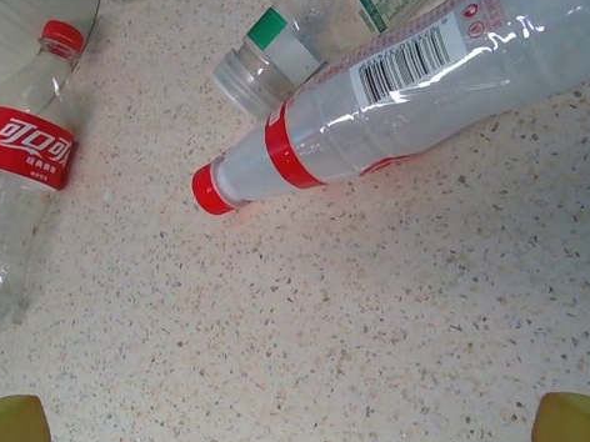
Which way would a fan aimed from the capless bottle at (311, 3) at the red-capped bottle at (418, 90) push the air, right or left as seen by the camera?
right
Suppose the robot wants the red-label bottle at (5, 202) dead centre in its view. Should it rotate the camera left or right?
left
When swapping the red-capped bottle at (418, 90) and the red-label bottle at (5, 202), which object travels toward the left of the frame: the red-capped bottle at (418, 90) or the red-label bottle at (5, 202)?
the red-capped bottle
